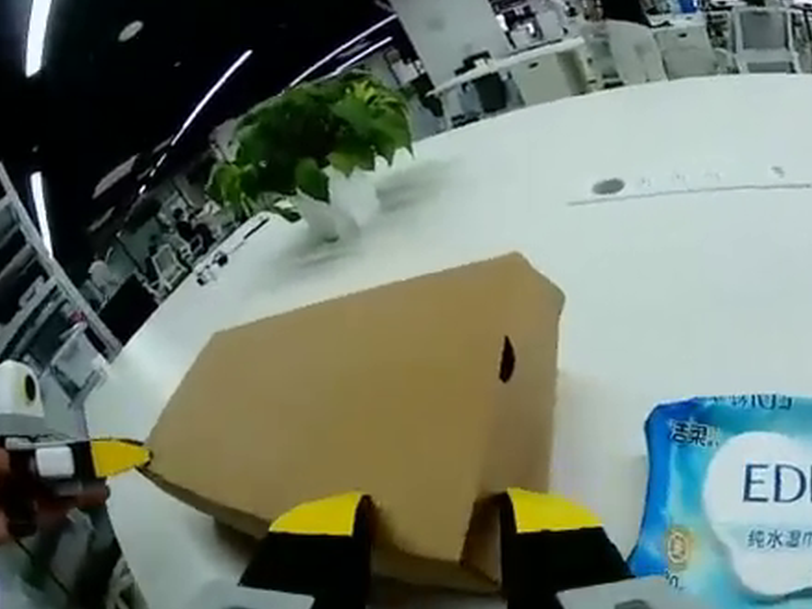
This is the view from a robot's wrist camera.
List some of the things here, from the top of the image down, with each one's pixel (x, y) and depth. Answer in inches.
- white office chair: [687, 50]; 66.6 in
- white office chair: [635, 52]; 69.4 in
- green potted plant: [288, 148]; 20.8 in
- white office chair: [168, 268]; 177.0 in

